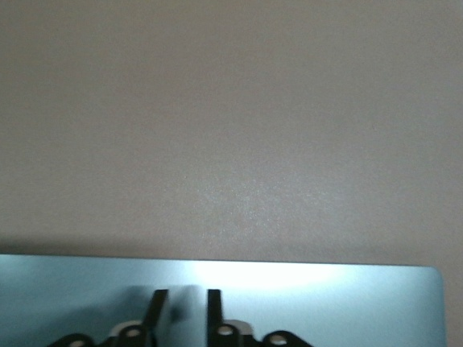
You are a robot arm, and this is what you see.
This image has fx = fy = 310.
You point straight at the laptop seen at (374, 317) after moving 5.0 inches to the right and 1.2 inches down.
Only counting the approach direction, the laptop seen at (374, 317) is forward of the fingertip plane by 1.9 inches.
